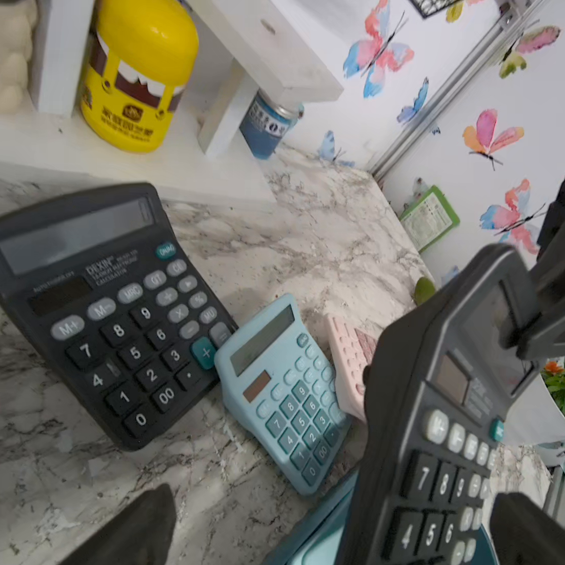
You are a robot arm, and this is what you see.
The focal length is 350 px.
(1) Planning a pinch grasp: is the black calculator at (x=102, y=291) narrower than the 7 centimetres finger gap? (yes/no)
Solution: no
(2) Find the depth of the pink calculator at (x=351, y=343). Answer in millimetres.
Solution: ~397 millimetres
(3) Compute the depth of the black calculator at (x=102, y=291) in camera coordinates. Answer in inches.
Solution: ~9 inches
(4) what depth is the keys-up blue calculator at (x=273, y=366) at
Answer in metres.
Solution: ~0.32 metres
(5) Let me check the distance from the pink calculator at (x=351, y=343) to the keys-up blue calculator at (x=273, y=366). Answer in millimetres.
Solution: ~113 millimetres
